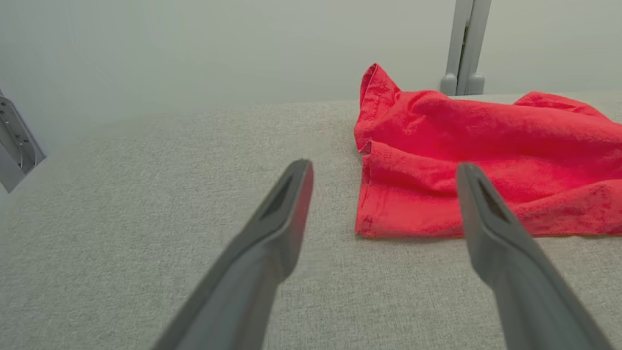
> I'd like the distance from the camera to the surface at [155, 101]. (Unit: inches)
33.7 inches, roughly.
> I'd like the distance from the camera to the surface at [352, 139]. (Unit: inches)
15.1 inches, roughly.
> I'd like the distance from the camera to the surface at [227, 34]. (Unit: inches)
30.0 inches, roughly.
